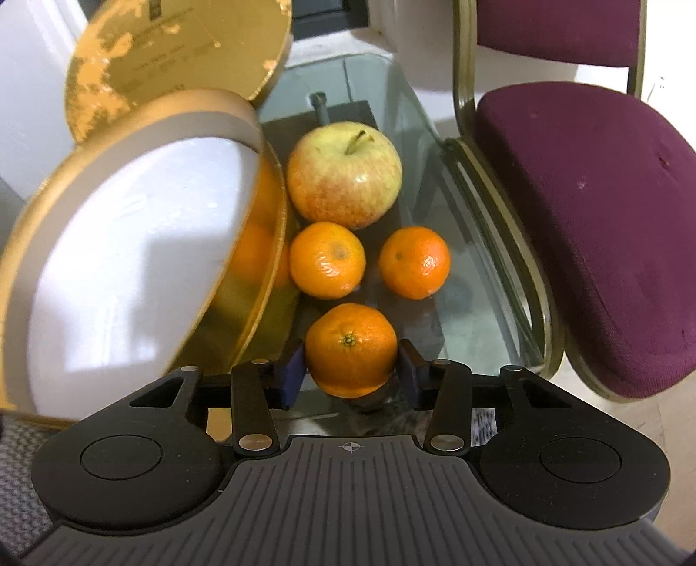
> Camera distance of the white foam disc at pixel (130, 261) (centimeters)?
24.4 cm.
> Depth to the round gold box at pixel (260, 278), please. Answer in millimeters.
165 mm.
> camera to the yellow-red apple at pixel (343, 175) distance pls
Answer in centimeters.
19.0 cm.
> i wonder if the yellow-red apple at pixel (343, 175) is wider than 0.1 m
No.
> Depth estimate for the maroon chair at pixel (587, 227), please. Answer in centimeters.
21.8 cm.
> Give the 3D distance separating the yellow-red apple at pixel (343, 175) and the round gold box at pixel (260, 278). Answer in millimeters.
79 mm.
